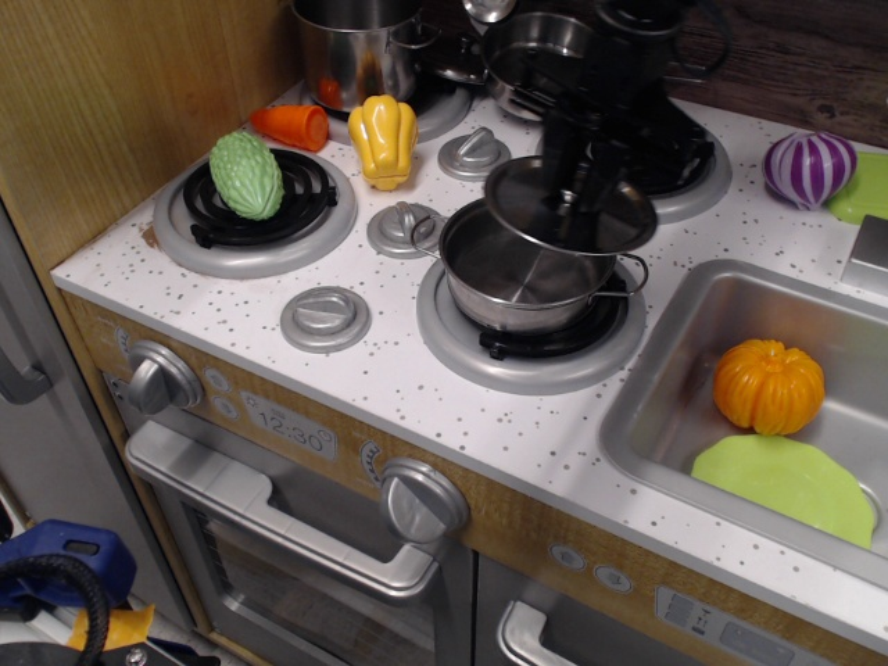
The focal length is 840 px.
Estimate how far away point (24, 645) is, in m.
0.27
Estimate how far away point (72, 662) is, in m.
0.27
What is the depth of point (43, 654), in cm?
26.7
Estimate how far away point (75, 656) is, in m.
0.27
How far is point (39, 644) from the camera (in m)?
0.27
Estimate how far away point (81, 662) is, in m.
0.27
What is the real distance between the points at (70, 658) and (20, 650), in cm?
1.7
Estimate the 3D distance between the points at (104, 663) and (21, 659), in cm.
2.7
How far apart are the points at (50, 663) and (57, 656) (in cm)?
0.3
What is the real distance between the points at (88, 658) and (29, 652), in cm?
1.9
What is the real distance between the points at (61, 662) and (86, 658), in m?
0.008
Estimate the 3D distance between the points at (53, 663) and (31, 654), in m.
0.009
